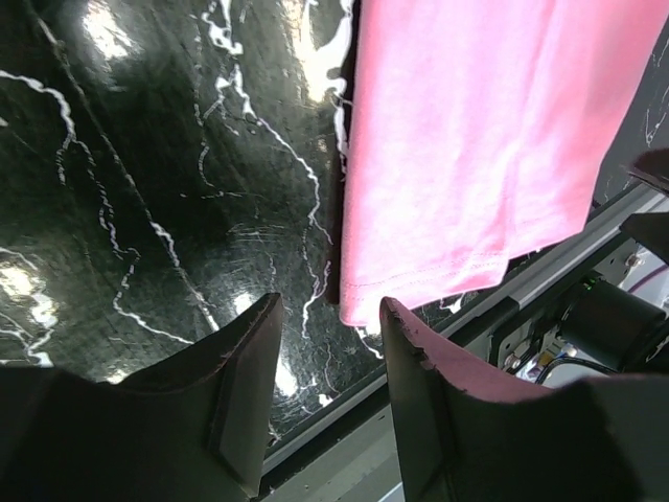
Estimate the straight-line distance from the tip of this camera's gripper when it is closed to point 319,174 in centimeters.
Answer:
5.3

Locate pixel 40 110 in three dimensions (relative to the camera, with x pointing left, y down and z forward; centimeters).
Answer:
(7.7, -3.8, 10.5)

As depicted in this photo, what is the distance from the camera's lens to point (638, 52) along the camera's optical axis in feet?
0.779

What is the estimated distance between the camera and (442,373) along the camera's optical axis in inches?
3.06

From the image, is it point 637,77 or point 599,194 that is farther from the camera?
point 599,194

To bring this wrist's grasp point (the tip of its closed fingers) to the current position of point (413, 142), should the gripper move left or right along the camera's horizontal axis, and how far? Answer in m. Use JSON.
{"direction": "right", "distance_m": 0.034}

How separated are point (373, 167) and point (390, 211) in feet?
0.077

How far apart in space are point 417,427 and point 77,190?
11.3 cm

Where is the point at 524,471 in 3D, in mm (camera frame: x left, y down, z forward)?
(-22, 25, 47)

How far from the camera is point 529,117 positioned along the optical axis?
20.8cm

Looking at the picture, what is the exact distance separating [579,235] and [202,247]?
324mm

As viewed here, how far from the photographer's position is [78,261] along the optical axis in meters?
0.127

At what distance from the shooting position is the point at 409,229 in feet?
0.619

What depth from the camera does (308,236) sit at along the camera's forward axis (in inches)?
6.84

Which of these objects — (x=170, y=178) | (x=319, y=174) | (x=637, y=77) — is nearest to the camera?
(x=170, y=178)

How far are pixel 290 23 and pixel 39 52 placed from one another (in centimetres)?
7.0

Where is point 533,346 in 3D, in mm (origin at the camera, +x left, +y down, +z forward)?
(-171, 80, 351)

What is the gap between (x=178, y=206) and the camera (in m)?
0.136

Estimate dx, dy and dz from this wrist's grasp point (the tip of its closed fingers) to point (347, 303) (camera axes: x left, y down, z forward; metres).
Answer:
(-0.007, 0.003, 0.039)

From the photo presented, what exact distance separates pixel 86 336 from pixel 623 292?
0.378m

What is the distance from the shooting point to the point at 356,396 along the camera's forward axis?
0.860ft

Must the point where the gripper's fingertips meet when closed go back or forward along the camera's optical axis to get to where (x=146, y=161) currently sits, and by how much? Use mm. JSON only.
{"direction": "back", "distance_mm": 25}

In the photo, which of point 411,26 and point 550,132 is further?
point 550,132

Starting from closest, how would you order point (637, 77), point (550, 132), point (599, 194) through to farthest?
point (550, 132) < point (637, 77) < point (599, 194)

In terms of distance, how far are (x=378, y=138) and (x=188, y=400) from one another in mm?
125

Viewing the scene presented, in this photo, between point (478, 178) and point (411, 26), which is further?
point (478, 178)

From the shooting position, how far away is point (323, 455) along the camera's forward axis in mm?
264
